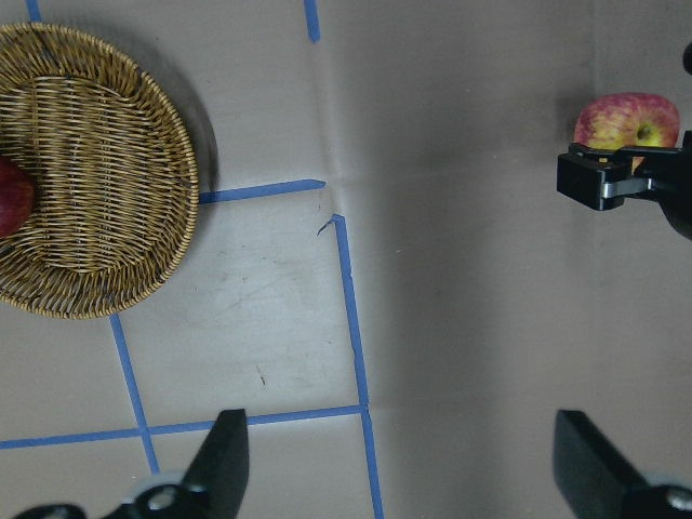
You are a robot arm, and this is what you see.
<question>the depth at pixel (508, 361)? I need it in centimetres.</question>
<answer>50.5 centimetres</answer>
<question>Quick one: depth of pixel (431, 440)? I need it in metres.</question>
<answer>0.530 metres</answer>
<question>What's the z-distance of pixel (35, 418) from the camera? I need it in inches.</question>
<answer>20.9 inches</answer>
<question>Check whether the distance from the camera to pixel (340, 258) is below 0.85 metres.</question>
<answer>yes</answer>
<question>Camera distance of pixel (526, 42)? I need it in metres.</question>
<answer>0.430 metres</answer>
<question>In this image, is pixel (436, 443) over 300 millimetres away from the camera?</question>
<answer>yes</answer>
